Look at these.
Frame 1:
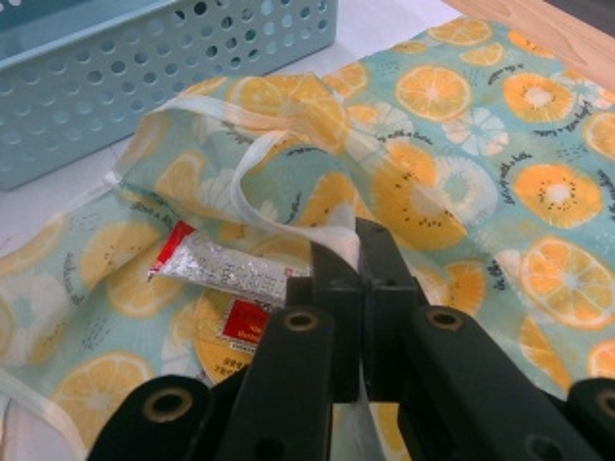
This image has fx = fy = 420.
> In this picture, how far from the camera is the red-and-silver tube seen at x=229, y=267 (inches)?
7.4 inches
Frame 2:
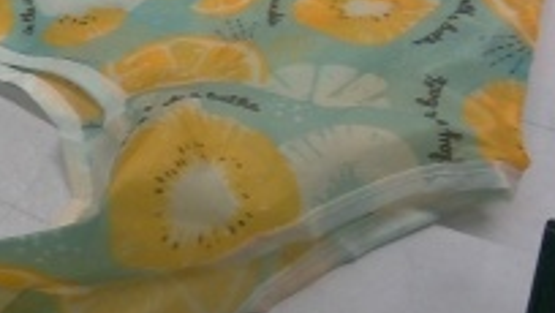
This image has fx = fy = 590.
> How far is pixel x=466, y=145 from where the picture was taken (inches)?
6.3 inches
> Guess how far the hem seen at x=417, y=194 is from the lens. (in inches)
6.2 inches
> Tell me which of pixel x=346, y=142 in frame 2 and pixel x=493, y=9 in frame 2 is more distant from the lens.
pixel x=493, y=9 in frame 2
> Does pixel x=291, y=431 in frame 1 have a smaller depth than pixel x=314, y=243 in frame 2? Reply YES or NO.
YES
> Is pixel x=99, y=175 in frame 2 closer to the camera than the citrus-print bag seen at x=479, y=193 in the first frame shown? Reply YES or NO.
YES
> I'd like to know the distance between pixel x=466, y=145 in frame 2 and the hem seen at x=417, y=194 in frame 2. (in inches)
0.7 inches
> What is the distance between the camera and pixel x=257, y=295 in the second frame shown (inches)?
5.7 inches
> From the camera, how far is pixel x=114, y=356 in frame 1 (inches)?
8.3 inches
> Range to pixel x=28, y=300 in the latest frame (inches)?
4.9 inches
